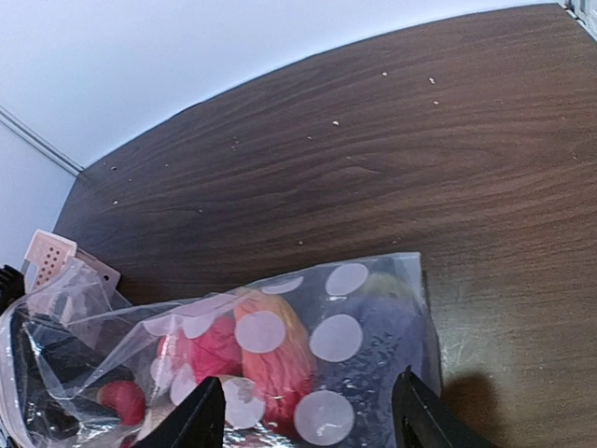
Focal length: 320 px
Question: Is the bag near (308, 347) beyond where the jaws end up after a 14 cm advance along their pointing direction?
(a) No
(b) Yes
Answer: (a) No

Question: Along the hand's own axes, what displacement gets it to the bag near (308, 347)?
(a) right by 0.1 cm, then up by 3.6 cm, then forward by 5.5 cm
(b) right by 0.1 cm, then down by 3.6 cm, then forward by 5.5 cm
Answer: (b) right by 0.1 cm, then down by 3.6 cm, then forward by 5.5 cm

